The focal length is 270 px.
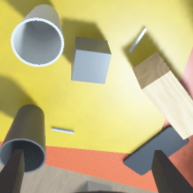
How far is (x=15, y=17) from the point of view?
419 millimetres

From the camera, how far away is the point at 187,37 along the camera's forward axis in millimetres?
468

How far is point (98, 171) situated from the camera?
0.641 m

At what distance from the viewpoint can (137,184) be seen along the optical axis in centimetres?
67.7

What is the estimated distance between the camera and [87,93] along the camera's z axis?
1.695 ft

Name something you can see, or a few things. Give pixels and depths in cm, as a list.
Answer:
- cup [38, 37]: 41.4 cm
- cube [90, 60]: 41.4 cm
- block [169, 96]: 44.7 cm
